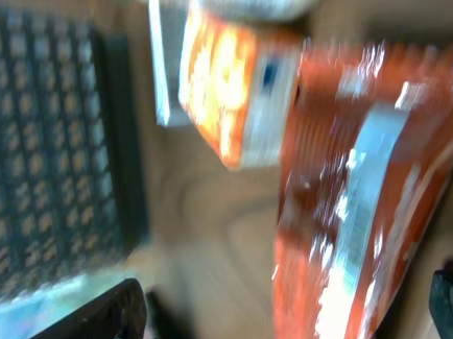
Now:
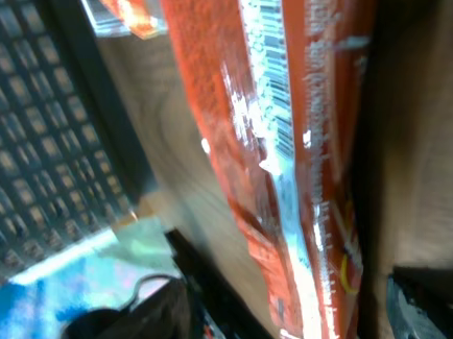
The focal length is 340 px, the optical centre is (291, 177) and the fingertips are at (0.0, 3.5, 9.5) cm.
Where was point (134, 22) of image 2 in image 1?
[227, 155]
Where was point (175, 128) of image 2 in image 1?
[200, 208]
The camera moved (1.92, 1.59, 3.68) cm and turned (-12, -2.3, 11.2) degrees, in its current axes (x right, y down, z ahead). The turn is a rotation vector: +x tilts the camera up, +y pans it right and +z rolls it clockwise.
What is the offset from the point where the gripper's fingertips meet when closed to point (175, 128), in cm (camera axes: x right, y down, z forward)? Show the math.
Match in image 1: (200, 208)
Lens distortion: small
Without the rotation = (200, 208) rotated by (12, 2.3, -11.2) degrees = (215, 153)
Parallax in x = 215 - 175 = 40 px
Pixels from centre = 215 - 291 = -76 px
Depth = (focal length × move right - pixels from centre × move ahead) / parallax = (340 × 1.92 - (-76) × 3.68) / 40 = (652.8 - (-279.68)) / 40 = 932.48 / 40 = 23.3 cm
Right of the camera = (x - centre x) × depth / focal length = (175 - 291) × 23.3 / 340 = -7.9 cm
Down from the camera = (y - centre y) × depth / focal length = (128 - 177) × 23.3 / 340 = -3.4 cm
Offset = (right, down, depth) - fingertips = (-7.9, -3.4, 23.3) - (0.0, 3.5, 9.5) = (-7.9, -6.9, 13.8) cm
Would closing now pinch that exact spot? no
